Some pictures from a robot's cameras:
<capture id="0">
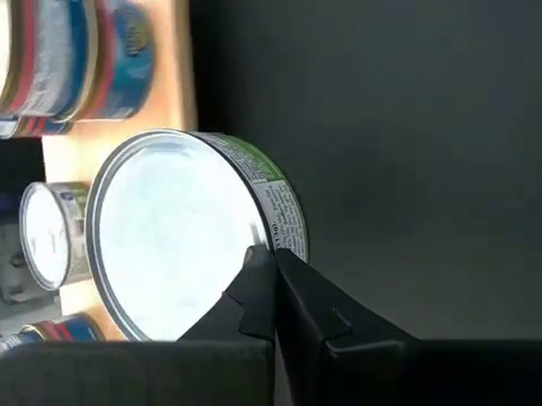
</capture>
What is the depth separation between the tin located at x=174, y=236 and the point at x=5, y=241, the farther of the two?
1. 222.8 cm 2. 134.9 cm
1. 222.8 cm
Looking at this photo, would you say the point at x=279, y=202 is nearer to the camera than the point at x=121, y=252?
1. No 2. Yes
2. Yes
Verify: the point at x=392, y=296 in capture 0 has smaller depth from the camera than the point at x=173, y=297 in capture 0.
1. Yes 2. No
2. No
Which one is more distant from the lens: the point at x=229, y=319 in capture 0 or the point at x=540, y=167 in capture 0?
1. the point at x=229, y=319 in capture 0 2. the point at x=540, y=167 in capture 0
2. the point at x=540, y=167 in capture 0
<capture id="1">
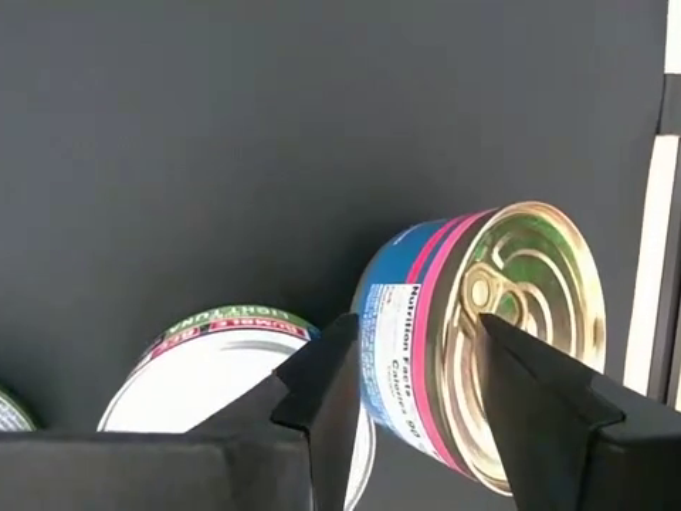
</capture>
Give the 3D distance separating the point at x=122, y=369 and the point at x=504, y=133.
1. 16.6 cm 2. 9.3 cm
1. 16.6 cm
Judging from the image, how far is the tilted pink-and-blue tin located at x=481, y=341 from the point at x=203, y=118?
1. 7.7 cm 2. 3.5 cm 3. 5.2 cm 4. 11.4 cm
4. 11.4 cm
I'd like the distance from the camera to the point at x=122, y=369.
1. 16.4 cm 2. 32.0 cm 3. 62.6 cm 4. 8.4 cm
1. 16.4 cm
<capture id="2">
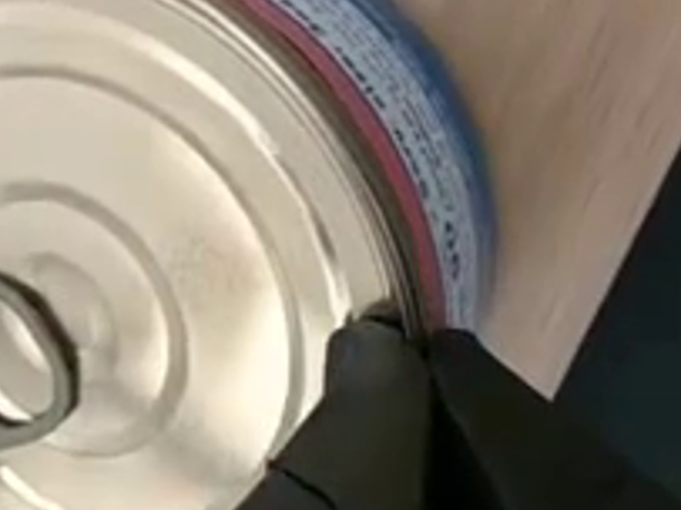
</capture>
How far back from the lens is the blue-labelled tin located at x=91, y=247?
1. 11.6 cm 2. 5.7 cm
1. 11.6 cm
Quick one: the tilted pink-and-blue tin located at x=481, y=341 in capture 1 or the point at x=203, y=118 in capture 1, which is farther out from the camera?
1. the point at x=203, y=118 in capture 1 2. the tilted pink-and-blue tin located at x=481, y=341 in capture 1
1. the point at x=203, y=118 in capture 1
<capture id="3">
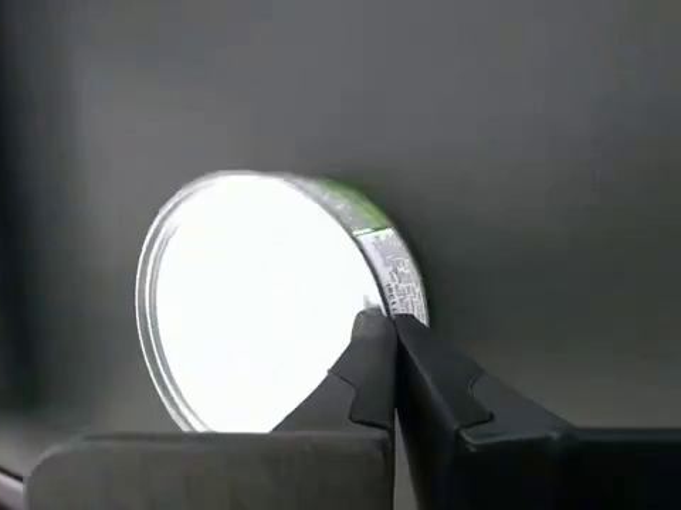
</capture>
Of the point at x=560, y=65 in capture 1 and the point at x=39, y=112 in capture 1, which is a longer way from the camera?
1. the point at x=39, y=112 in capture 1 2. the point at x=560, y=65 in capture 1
2. the point at x=560, y=65 in capture 1
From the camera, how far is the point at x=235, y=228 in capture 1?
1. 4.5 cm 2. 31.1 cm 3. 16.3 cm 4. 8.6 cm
3. 16.3 cm
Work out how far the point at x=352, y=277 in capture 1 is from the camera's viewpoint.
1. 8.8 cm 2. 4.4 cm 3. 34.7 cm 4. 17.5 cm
4. 17.5 cm
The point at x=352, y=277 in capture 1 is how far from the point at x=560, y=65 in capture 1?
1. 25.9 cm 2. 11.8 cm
2. 11.8 cm
